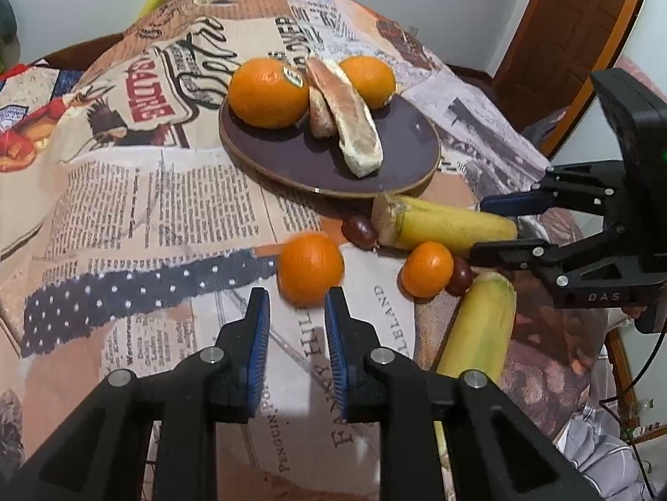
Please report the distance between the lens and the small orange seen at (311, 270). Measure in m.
0.146

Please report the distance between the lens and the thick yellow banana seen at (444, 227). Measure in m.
0.177

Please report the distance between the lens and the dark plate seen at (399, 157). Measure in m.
0.247

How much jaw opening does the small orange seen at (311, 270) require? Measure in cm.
3.4

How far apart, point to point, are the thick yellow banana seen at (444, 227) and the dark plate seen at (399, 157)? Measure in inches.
3.6

